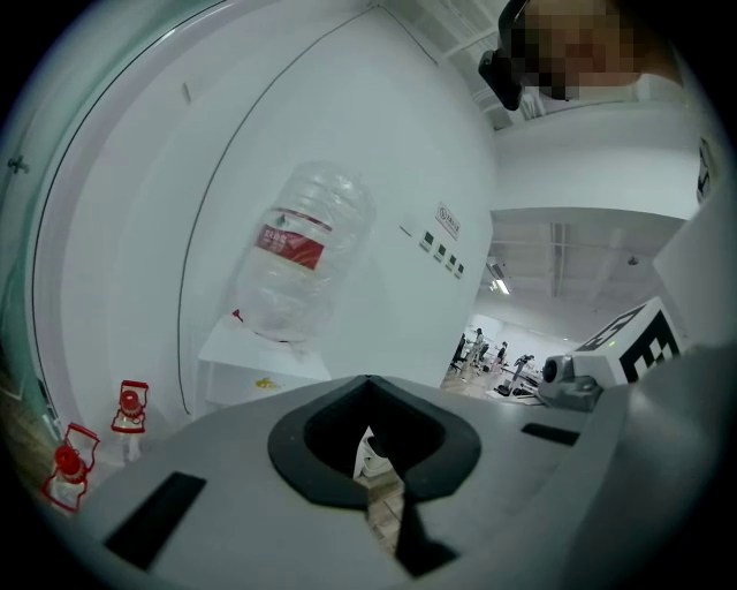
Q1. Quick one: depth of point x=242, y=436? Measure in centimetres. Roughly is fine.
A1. 4 centimetres

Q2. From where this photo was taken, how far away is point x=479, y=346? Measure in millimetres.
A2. 4401 millimetres

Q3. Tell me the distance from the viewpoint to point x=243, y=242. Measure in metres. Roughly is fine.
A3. 0.44 metres

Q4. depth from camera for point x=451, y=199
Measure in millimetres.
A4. 907 millimetres

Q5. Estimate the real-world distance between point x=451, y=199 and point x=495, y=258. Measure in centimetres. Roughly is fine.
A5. 369 centimetres

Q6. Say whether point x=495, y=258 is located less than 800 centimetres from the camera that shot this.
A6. Yes

